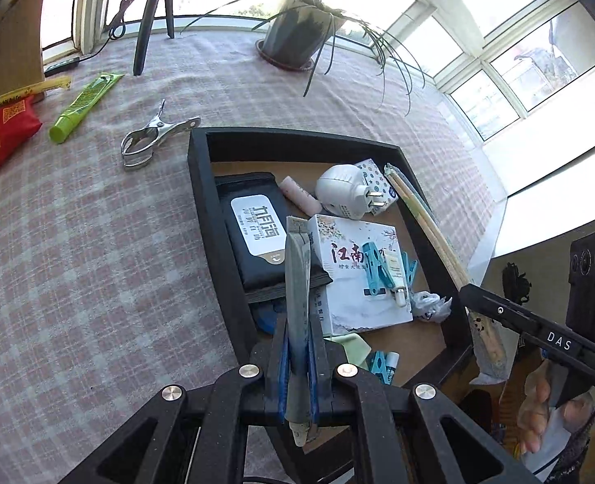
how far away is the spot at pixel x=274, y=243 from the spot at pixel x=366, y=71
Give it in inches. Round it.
Close to 26in.
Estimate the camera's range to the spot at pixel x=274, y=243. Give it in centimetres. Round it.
22cm or so.
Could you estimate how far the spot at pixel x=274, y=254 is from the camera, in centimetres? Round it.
It's about 21cm away.
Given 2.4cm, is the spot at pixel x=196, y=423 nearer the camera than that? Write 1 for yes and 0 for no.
0
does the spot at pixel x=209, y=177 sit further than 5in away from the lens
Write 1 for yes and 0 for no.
1
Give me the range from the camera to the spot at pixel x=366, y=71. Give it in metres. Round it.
Maybe 0.60m.
